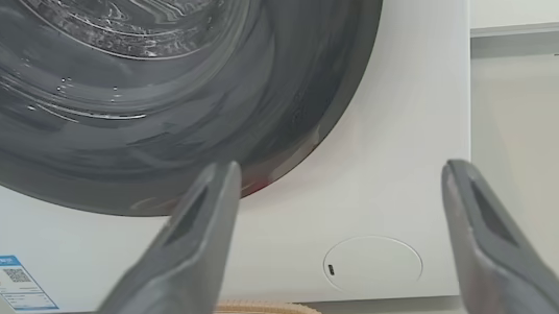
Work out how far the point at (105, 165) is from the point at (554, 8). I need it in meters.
0.877
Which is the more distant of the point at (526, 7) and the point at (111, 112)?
point at (526, 7)
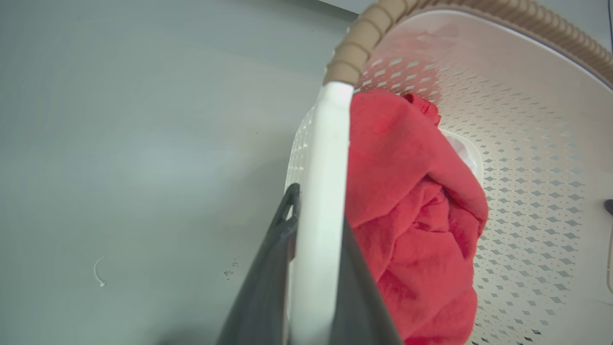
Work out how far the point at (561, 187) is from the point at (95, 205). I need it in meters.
0.557
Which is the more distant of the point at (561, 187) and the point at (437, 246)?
point at (561, 187)
